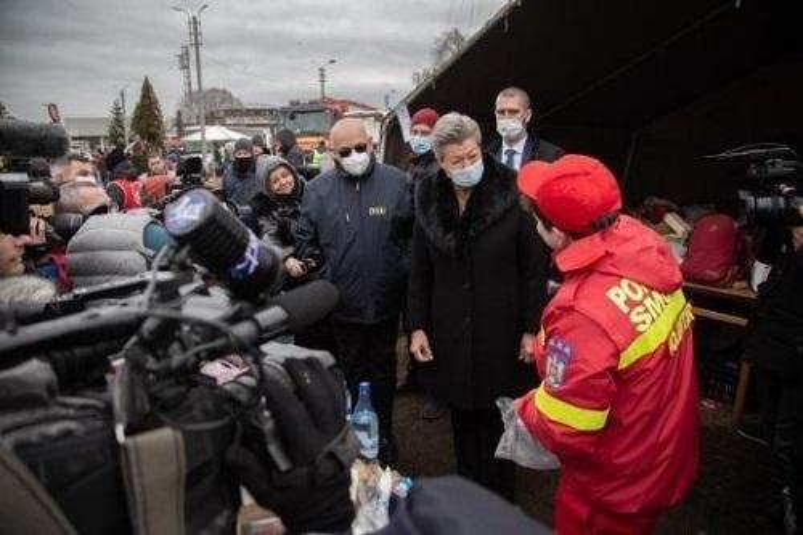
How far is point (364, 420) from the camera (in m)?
3.02
